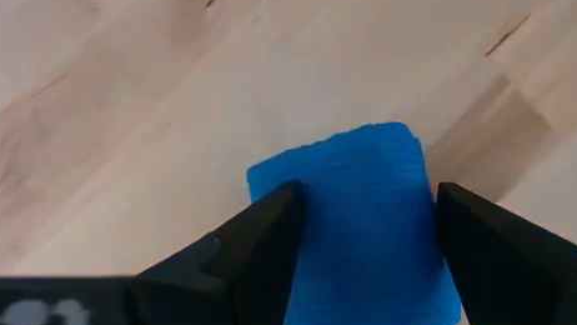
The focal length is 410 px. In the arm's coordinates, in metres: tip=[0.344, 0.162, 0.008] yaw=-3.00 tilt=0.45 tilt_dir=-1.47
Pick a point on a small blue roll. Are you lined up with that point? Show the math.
Small blue roll: pixel (356, 229)
Going straight down, the gripper lands at: (371, 201)
Error right in the picture ≈ -0.004 m
Error up in the picture ≈ -0.007 m
Picture right, in the arm's axes = (cos(yaw), sin(yaw)) = (cos(-3.00), sin(-3.00)) = (-0.990, -0.141)
Picture up, in the arm's axes = (-sin(yaw), cos(yaw)) = (0.141, -0.990)
Move = error right × picture right + error up × picture up = -0.004 × (-0.990, -0.141) + (-0.007) × (0.141, -0.990) = (0.003, 0.007) m
Target = tip + move = (0.344, 0.162) + (0.003, 0.007) = (0.347, 0.169) m
Length of the move = √(0.003² + 0.007²) = 0.008 m
Lined up (within 0.02 m)? 0.008 < 0.02, so yes
